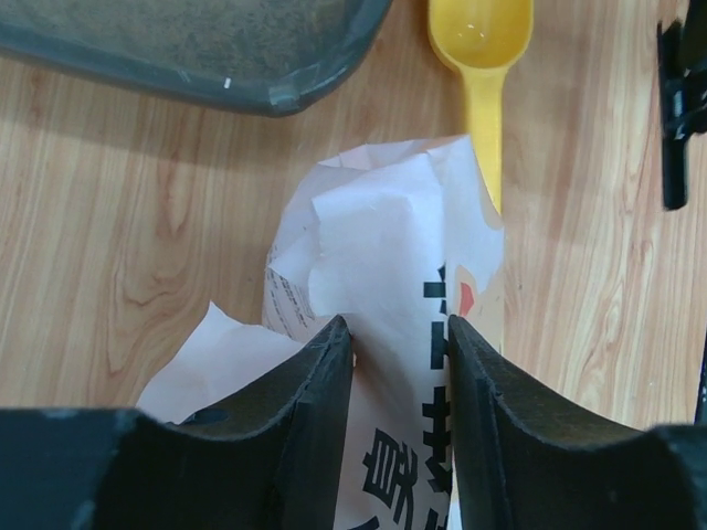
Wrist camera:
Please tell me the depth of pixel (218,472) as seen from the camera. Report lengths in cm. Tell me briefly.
Pixel (218,472) sits about 4.6 cm away.
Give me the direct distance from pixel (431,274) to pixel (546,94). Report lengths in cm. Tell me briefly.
approx 24.8 cm
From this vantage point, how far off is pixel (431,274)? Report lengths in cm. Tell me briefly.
Depth: 11.6 cm.
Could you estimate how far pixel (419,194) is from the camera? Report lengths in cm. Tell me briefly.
It's about 11.7 cm away.
